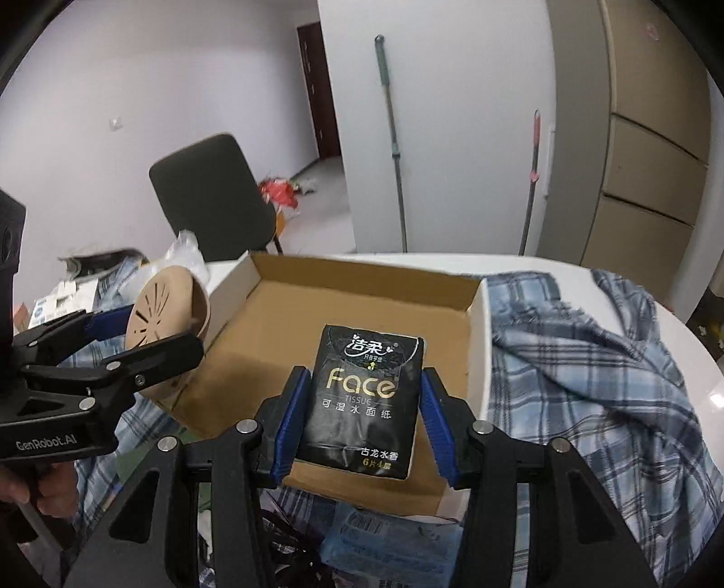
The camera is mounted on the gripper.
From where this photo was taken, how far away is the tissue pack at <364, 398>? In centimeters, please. Its depth is about 10.7 cm.
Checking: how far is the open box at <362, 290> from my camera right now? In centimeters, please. 26.7 cm, roughly.
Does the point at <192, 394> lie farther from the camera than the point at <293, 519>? yes
